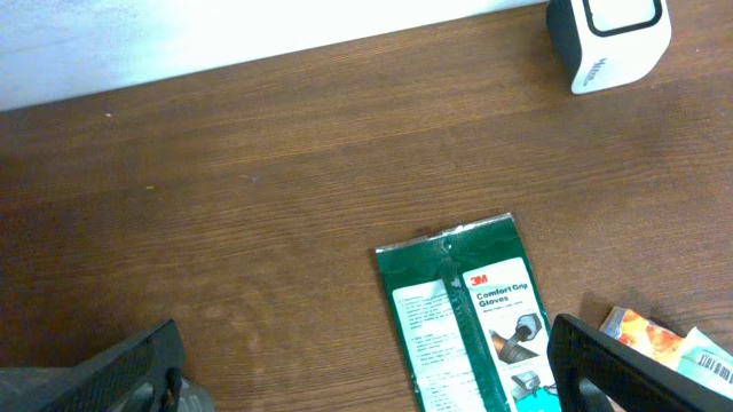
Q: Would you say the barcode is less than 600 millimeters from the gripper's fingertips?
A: Yep
